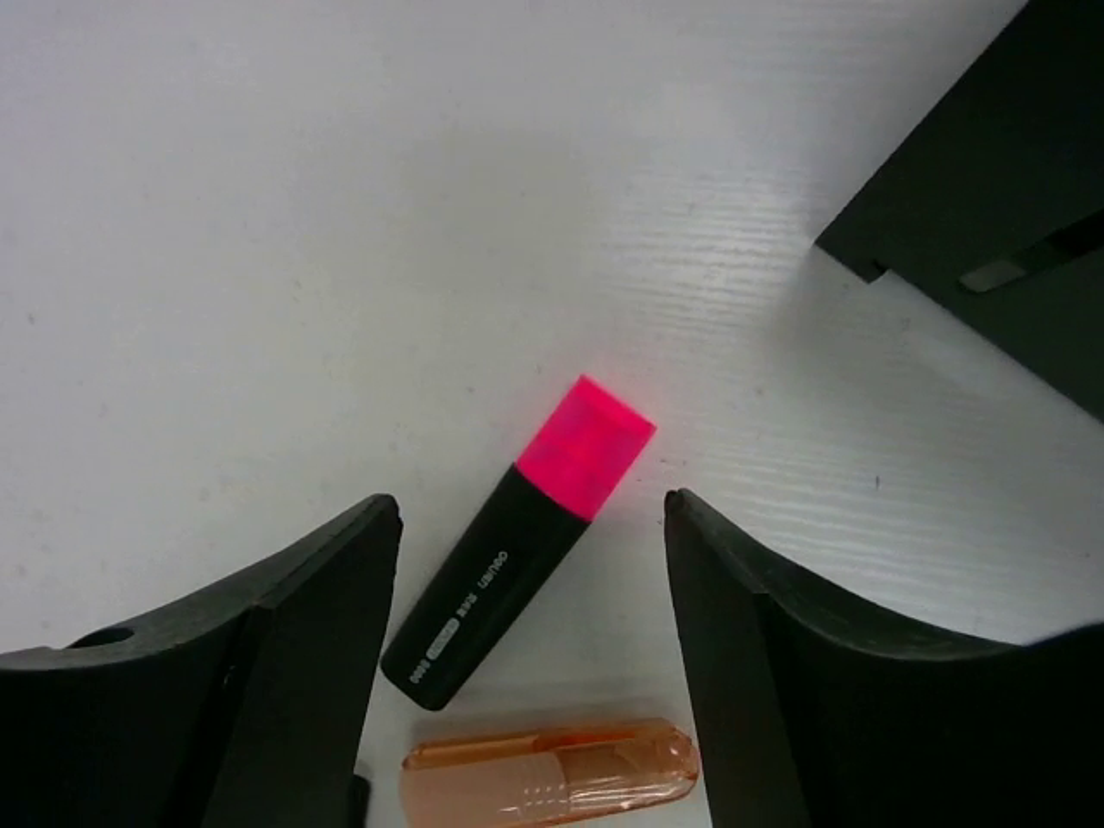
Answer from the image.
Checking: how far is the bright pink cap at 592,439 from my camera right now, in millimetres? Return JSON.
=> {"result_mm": 181}
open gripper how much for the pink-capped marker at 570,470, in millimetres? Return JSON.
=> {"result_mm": 25}
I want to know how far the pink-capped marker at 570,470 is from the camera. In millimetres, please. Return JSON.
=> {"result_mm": 182}
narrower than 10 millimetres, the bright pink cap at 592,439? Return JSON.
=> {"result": false}
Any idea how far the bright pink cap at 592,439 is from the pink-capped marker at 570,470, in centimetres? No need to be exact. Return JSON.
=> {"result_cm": 1}
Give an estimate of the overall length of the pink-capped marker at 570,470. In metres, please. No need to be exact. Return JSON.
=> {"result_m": 0.10}
